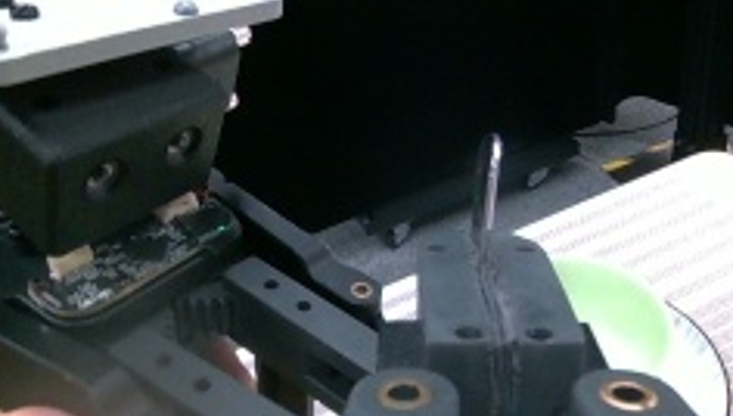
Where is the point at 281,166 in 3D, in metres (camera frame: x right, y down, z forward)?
(-0.169, -0.083, 1.386)

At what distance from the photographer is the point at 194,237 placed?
0.159 metres

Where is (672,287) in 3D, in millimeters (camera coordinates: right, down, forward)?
(219, 56, 465)

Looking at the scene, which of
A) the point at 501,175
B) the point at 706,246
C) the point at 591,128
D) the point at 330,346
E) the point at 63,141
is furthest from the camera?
the point at 591,128

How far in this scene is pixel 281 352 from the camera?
0.529 ft

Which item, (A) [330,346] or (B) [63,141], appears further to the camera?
(A) [330,346]

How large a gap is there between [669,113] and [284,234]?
187.3 centimetres

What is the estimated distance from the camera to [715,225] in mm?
511

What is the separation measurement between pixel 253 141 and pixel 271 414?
123.4 centimetres

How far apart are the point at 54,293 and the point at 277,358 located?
0.051 m

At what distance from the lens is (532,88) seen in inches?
62.39

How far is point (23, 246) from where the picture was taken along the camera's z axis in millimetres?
151

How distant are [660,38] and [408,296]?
4.504 feet

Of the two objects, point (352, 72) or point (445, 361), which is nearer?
point (445, 361)

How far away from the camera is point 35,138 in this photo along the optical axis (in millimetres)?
123

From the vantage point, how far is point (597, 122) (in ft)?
5.735

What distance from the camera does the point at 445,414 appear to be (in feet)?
0.214

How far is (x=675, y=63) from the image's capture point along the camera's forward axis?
1595mm

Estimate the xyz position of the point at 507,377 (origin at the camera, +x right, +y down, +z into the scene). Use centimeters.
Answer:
(1.7, 2.0, 7.7)

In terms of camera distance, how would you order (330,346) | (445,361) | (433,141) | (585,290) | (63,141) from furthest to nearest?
(433,141)
(585,290)
(330,346)
(63,141)
(445,361)

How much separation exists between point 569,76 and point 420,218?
501 mm

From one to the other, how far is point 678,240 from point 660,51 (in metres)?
1.282

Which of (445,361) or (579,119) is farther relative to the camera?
(579,119)
